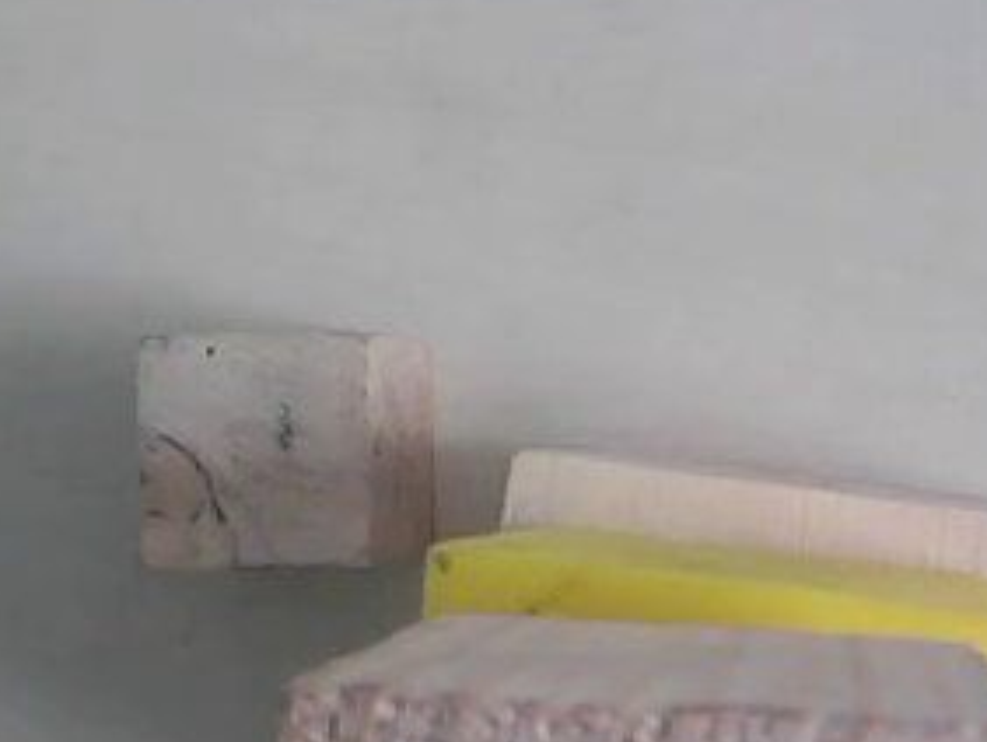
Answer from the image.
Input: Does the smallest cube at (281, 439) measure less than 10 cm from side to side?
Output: Yes
